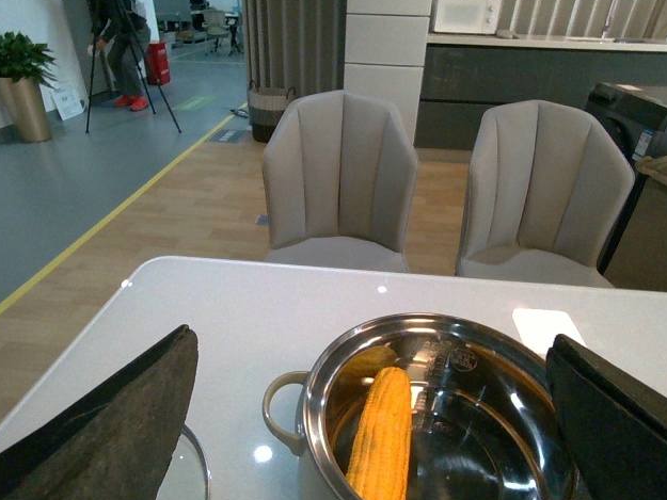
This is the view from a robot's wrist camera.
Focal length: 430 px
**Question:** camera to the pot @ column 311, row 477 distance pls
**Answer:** Approx. 32.7cm

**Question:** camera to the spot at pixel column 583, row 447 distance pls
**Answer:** Approx. 8.7cm

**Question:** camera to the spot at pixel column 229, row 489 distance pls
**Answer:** Approx. 43.4cm

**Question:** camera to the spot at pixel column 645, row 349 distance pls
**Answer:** Approx. 64.0cm

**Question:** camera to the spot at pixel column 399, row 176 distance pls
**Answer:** Approx. 130.6cm

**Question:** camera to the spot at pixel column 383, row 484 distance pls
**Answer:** Approx. 31.9cm

